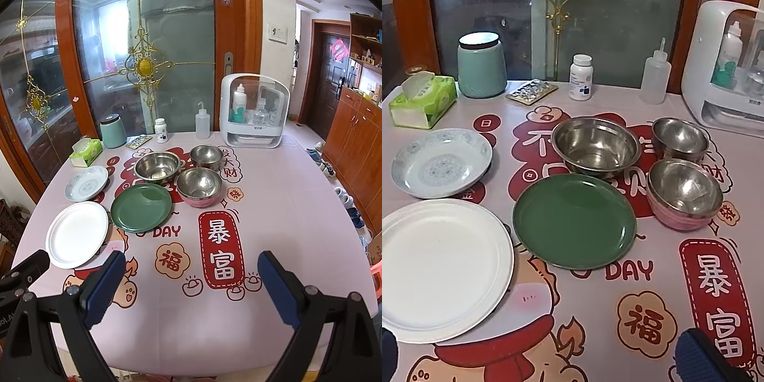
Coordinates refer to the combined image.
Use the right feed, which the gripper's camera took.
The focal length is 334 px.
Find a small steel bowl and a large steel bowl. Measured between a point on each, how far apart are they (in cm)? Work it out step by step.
Small steel bowl: at (682, 137), depth ≈ 55.9 cm
Large steel bowl: at (595, 145), depth ≈ 57.4 cm
Gap across the image ≈ 16.9 cm
Depth gap = 57.4 - 55.9 = 1.5 cm
Total distance = √(gap across the image² + depth gap²) = √(16.9² + 1.5²) = 17.0 cm
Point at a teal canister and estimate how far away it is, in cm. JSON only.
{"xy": [483, 64], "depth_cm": 64.2}
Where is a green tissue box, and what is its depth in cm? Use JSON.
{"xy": [423, 99], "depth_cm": 61.2}
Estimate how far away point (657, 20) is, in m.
0.636
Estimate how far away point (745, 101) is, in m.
0.561
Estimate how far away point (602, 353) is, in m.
0.368
